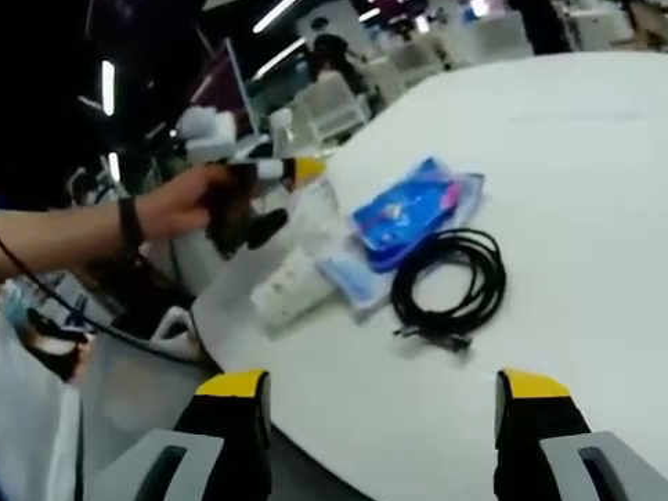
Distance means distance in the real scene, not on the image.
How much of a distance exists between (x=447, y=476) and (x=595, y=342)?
0.442 ft

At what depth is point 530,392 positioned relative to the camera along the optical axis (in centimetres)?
7.2

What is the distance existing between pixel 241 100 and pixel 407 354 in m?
0.546

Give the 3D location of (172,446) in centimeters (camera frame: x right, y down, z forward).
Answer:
(-4.6, 5.2, 5.7)

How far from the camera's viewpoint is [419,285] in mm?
269

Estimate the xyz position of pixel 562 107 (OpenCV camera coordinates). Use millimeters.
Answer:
(400, -260, 360)

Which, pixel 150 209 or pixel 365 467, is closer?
pixel 365 467

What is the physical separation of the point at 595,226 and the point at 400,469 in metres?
0.265

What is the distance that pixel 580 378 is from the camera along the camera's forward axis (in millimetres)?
126

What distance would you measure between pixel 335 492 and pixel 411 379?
0.107 meters

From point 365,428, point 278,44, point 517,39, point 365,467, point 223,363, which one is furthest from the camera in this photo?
point 278,44

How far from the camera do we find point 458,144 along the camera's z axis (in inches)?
17.29

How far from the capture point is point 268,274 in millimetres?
441

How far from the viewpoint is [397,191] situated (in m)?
0.338

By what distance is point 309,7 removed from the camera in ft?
10.039

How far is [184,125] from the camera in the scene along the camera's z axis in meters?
0.301

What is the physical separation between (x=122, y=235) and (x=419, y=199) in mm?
350

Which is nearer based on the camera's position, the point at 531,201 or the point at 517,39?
the point at 531,201

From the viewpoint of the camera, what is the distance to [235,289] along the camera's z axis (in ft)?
1.523

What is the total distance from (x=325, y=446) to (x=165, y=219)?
0.905ft

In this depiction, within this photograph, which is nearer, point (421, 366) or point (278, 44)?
point (421, 366)

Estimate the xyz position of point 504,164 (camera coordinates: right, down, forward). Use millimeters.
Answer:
(226, -117, 335)

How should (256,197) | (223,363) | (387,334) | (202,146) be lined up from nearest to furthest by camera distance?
(387,334)
(202,146)
(223,363)
(256,197)
